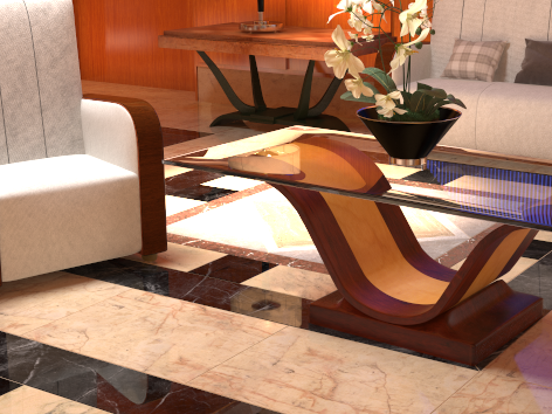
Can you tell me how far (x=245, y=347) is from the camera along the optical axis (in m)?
3.13

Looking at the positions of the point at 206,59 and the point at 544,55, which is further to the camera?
the point at 206,59

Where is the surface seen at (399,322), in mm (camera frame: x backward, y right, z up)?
(-3085, 367, -341)

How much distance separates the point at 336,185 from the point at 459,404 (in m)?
0.71

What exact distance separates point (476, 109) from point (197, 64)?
2630mm

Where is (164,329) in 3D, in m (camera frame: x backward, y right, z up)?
(-3.29, -0.34, -0.38)

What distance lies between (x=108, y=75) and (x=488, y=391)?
6097 mm

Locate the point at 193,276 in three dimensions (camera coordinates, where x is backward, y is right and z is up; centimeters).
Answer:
(-377, -29, -25)

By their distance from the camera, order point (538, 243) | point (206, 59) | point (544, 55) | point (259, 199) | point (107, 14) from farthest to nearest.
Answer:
point (107, 14)
point (206, 59)
point (544, 55)
point (259, 199)
point (538, 243)

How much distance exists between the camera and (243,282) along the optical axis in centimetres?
369

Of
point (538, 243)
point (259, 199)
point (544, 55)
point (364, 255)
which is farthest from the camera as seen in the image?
point (544, 55)

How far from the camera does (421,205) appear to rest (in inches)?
110

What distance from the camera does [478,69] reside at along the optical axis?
5.53m

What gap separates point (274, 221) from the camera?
4.43 meters

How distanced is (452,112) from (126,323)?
123 centimetres

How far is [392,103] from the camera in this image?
2883 millimetres

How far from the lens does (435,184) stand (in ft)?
9.86

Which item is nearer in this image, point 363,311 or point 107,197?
point 363,311

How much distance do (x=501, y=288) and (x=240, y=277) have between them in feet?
3.16

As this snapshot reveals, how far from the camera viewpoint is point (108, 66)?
8350 mm

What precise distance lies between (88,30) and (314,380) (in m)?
6.04

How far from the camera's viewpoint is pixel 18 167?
376 centimetres

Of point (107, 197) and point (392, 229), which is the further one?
point (107, 197)
